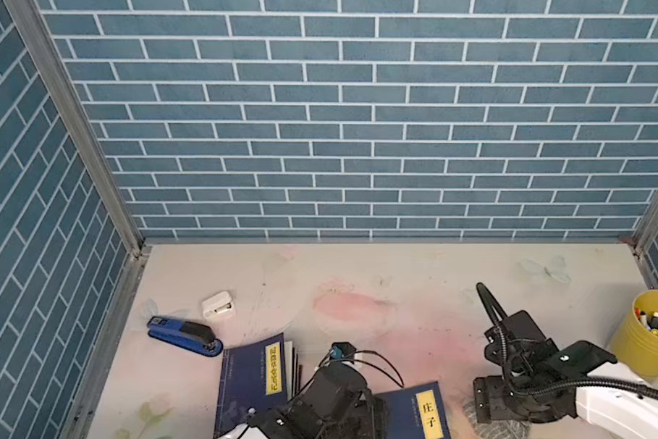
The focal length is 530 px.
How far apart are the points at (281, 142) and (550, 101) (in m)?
0.523
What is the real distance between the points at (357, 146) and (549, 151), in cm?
39.1
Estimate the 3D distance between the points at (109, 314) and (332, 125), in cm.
63.1
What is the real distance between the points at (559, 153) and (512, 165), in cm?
9.5
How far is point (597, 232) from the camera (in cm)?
126.5
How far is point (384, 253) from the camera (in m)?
1.221
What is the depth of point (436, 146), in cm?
108.3
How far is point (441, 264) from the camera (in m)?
1.207
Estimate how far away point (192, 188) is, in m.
1.158
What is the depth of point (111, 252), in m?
1.192
